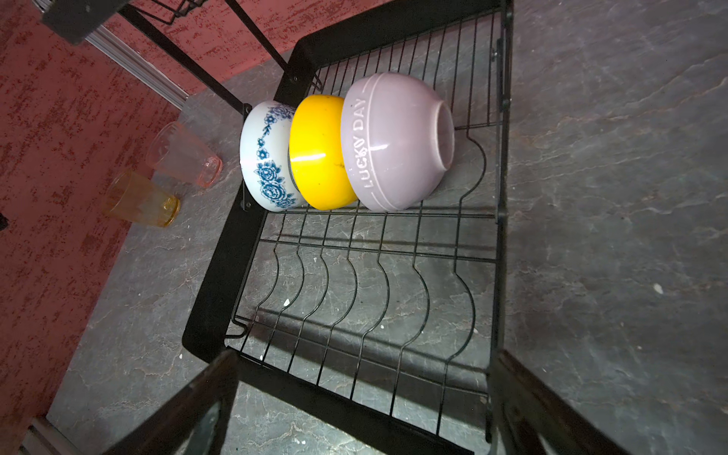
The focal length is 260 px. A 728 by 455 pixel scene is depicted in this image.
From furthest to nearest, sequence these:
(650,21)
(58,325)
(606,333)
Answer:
(58,325) → (650,21) → (606,333)

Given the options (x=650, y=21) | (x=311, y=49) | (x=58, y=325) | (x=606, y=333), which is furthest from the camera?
(x=58, y=325)

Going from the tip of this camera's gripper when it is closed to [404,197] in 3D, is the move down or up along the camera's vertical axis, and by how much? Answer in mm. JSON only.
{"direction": "up", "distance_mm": 68}

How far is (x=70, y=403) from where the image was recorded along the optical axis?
0.445 m

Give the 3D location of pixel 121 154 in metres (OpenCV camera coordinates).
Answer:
(-0.575, -0.150, 0.617)

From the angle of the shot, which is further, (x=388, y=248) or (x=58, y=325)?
(x=58, y=325)

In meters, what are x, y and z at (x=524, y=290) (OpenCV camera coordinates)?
(0.133, 0.053, 0.208)

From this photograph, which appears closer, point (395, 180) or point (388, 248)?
point (395, 180)

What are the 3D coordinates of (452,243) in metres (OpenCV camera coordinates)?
(0.089, 0.020, 0.246)

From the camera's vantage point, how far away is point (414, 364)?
0.225 meters

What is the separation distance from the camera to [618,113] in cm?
22.1

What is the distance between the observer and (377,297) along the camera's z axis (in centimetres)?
26.1

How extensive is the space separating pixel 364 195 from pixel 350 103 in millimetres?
67

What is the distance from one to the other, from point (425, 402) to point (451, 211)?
0.161m

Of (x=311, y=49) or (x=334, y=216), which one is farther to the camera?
(x=311, y=49)

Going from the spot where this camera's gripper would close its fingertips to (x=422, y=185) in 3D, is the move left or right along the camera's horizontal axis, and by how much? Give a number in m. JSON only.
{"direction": "right", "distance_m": 0.051}

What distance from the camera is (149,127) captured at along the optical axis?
0.673m

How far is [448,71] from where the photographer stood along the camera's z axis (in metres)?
0.323

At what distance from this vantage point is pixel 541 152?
23.9cm

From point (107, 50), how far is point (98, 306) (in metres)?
0.540

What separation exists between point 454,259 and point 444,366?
85mm

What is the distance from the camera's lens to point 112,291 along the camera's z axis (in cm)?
51.5

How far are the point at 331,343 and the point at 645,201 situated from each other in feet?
0.943

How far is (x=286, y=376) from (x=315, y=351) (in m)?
0.037

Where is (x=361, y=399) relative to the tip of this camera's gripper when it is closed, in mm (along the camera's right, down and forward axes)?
(3, 102, 140)

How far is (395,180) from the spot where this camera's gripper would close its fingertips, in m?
0.132

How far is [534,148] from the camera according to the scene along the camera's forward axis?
0.796ft
